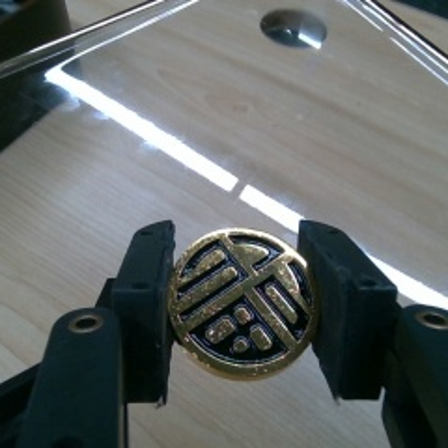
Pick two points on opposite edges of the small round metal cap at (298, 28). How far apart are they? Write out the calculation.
Actual size ≈ 4.9 cm
Edges: (260, 25), (325, 31)
Size in pixels = sqrt((325 - 260)^2 + (31 - 25)^2) = 65 px
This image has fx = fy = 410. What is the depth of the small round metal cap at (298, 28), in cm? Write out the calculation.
Distance = focal length * actual size / size in pixels = 410 * 4.9 / 65 = 30.9 cm
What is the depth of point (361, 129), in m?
0.248
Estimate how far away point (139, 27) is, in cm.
29.5
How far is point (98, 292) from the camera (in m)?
0.186
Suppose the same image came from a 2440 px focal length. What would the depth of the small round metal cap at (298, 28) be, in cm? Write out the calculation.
Distance = focal length * actual size / size in pixels = 2440 * 4.9 / 65 = 183.9 cm
